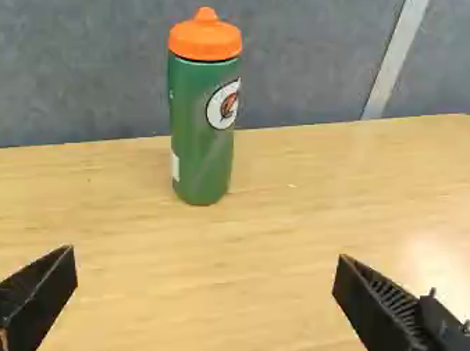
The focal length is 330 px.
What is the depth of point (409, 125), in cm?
58.0
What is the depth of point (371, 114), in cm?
61.9
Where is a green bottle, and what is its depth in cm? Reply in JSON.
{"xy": [202, 45], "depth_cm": 29.3}
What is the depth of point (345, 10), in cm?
48.3
